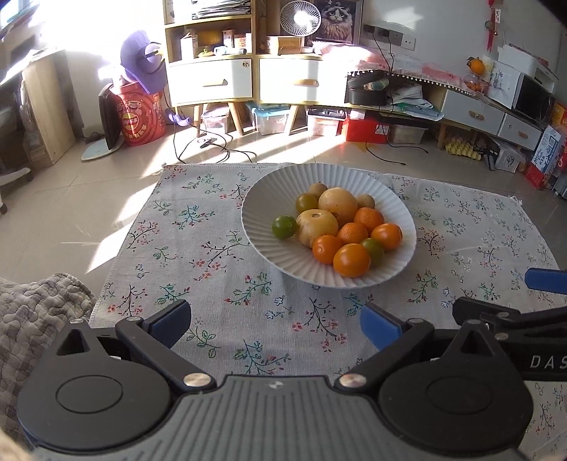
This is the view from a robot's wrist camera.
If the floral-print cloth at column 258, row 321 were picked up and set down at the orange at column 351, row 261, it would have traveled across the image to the right.
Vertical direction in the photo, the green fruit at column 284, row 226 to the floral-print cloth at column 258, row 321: down.
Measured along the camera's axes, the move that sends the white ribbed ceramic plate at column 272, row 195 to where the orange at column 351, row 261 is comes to 3 inches to the right, 3 inches down and 4 inches back.
